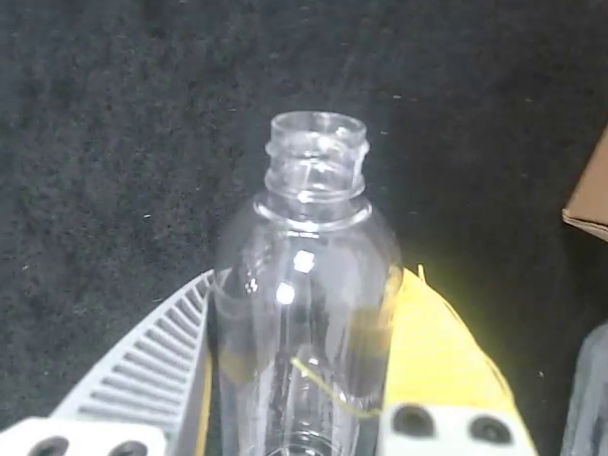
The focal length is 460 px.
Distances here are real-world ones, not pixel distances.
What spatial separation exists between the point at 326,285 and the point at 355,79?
82 mm

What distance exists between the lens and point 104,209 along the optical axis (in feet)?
0.508

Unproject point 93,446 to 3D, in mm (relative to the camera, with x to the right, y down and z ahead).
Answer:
(-32, 33, 71)

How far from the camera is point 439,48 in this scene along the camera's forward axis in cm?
15.0

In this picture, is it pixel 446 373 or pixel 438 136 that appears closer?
pixel 446 373

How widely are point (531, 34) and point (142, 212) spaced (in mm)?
143

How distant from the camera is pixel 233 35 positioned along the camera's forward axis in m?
0.147

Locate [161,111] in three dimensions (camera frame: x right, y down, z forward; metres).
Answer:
(-0.047, -0.038, 0.150)

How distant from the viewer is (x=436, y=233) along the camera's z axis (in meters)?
0.160

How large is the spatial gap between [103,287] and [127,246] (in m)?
0.017

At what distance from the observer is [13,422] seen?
0.166m

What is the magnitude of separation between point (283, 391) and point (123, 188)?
0.091 meters

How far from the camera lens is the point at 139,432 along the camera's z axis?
74 mm

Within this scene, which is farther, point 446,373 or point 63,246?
point 63,246

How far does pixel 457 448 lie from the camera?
7.3 cm

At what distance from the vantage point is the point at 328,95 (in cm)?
15.1
